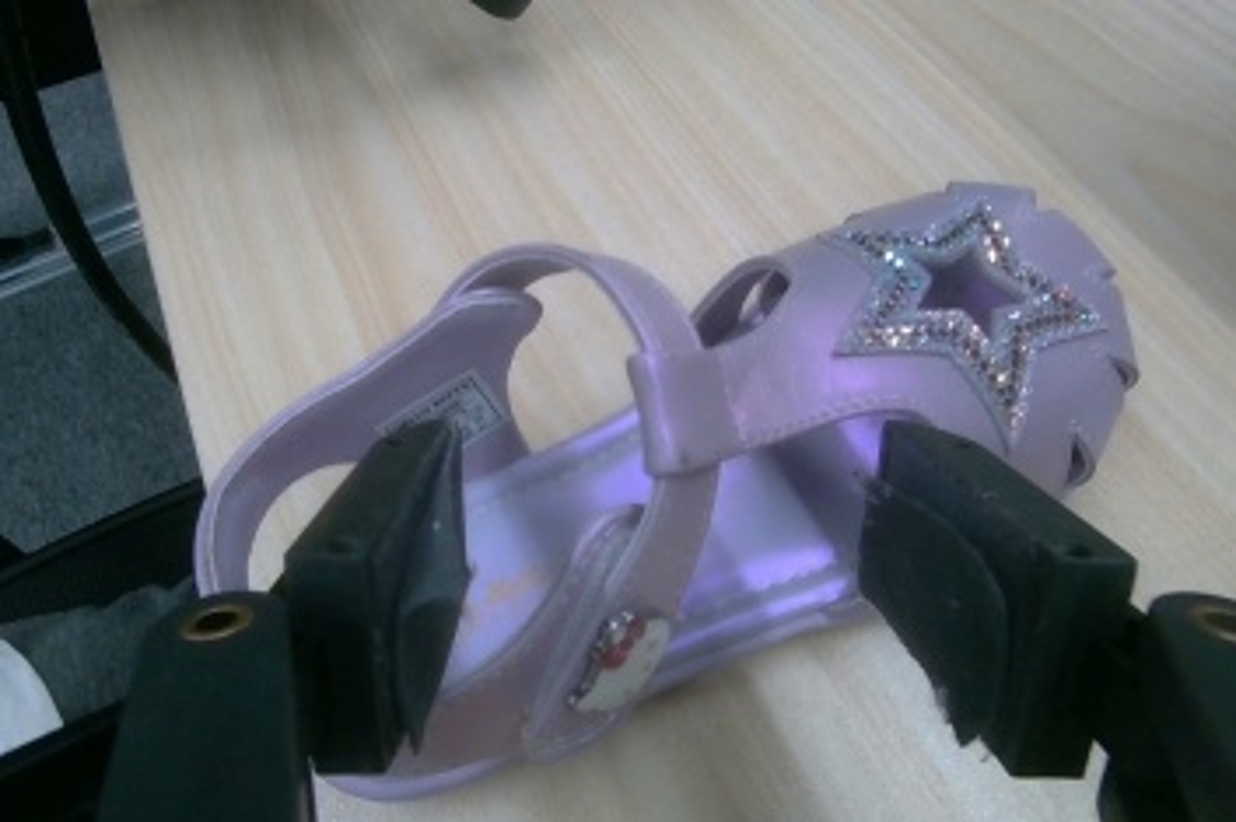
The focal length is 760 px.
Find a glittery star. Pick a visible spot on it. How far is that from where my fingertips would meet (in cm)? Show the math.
Where the fingertips would meet: at (657, 464), depth ≈ 11.2 cm
Glittery star: at (968, 306), depth ≈ 13.1 cm
Forward = object depth - fingertip depth = 13.1 - 11.2 = 1.9 cm
Right of the fingertips ≈ 5.5 cm
Down from the fingertips ≈ -2.6 cm
Distance = √(forward² + right² + down²) = √(1.9² + 5.5² + (-2.6)²) = 6.4 cm
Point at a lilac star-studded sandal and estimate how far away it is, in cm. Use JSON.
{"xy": [663, 533], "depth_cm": 9.7}
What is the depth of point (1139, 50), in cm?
21.4
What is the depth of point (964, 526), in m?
0.079
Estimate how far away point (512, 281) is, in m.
0.119
